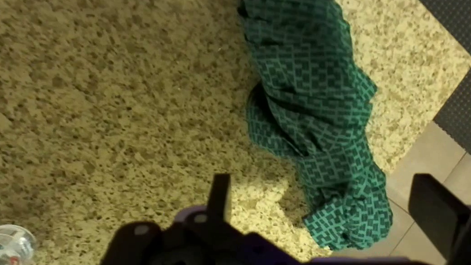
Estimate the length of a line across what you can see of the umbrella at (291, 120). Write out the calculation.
Physical span ≈ 8.8 cm
Edge pixels: (248, 126), (371, 111)
Span in the image = √((371 − 248)² + (126 − 111)²) = 124 px
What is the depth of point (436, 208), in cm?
13.8
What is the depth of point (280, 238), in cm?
29.3
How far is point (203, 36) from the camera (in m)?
0.242
